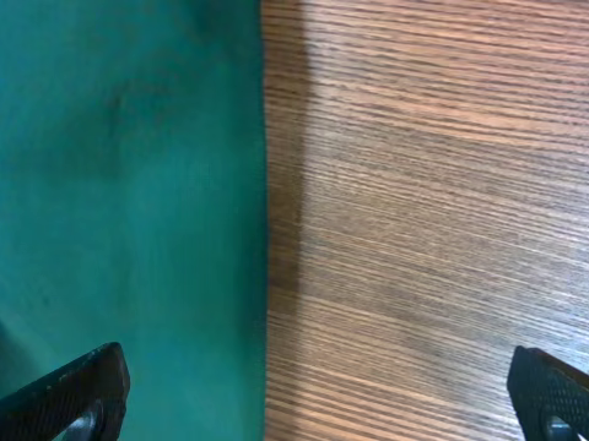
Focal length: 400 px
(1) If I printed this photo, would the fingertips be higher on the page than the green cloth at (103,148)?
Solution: no
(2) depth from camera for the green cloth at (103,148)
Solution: around 18.3 centimeters
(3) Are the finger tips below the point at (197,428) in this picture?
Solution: no
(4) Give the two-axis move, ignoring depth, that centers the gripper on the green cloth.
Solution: left: 10.4 centimeters, up: 2.5 centimeters
